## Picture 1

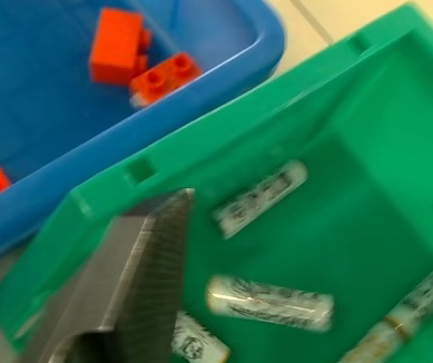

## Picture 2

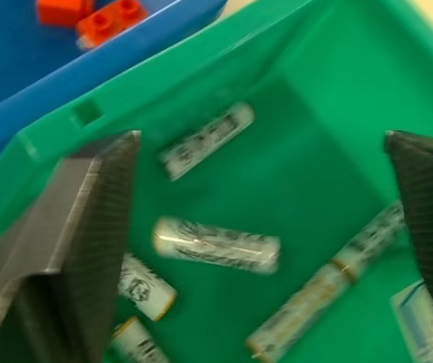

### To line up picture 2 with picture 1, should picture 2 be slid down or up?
down

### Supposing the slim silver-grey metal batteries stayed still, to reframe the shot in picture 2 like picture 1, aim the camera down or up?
up

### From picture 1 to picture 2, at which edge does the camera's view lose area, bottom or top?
top

